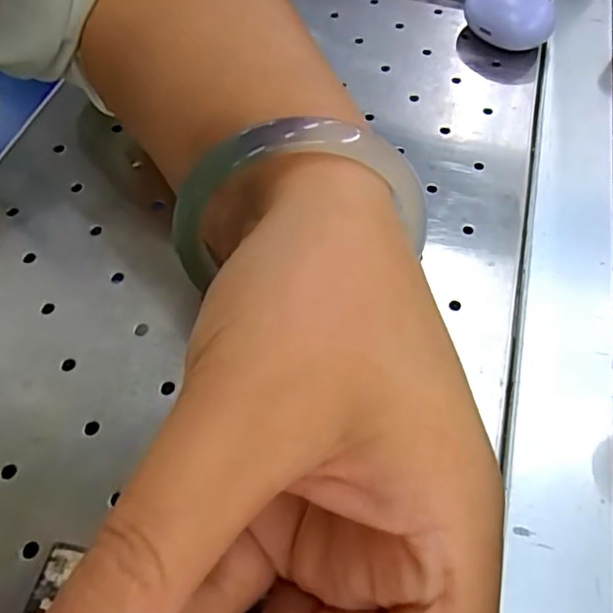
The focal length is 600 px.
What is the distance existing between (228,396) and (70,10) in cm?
18.7

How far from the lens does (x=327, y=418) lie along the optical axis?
11.9cm

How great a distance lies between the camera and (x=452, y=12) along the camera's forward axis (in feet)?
1.110

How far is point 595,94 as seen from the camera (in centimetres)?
32.6

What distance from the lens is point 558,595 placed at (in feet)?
0.639

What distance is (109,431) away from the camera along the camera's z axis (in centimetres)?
23.3

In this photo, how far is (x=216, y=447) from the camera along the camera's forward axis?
0.113 meters

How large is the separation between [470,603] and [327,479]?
3.3 cm

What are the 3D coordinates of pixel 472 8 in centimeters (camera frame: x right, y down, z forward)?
(9.9, -17.8, 33.3)

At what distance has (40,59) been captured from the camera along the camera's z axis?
0.249 m

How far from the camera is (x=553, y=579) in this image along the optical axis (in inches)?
7.75

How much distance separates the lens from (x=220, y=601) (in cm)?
14.7

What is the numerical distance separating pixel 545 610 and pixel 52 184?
1.005ft

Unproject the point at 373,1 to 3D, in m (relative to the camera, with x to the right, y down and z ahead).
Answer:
(0.042, -0.188, 0.350)

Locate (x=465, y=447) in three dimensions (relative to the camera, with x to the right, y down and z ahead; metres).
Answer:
(0.032, 0.027, 0.120)

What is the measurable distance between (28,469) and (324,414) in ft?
0.496
